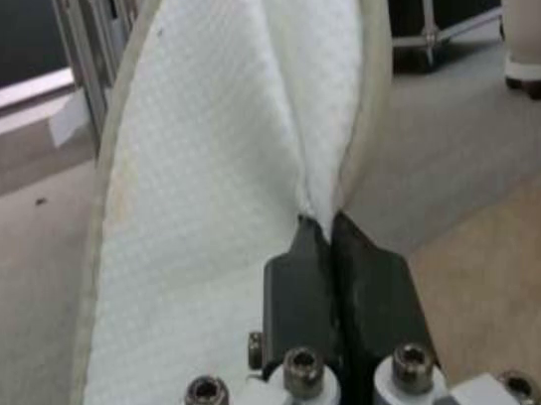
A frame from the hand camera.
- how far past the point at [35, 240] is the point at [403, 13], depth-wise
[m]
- 0.56 m
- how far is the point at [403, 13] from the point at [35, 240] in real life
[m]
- 1.80 m
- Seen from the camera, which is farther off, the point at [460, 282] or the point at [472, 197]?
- The point at [472, 197]
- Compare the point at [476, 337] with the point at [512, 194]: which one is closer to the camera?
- The point at [476, 337]
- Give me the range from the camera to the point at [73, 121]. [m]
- 2.05 m
